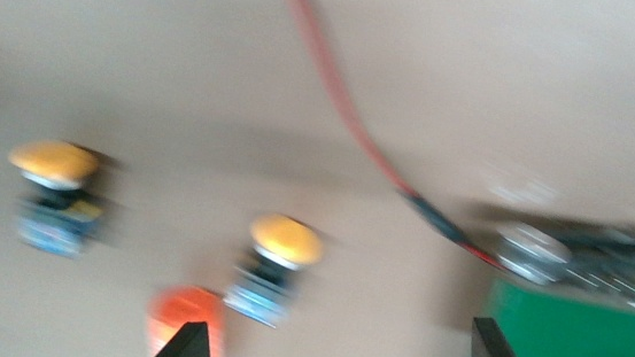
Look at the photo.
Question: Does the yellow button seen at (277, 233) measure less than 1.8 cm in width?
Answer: no

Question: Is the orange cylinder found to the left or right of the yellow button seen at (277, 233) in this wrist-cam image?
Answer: left

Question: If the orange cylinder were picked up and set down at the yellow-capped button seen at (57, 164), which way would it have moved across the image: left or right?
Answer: left

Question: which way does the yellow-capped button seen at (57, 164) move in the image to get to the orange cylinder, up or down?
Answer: down

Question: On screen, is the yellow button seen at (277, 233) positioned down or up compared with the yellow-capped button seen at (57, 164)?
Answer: down

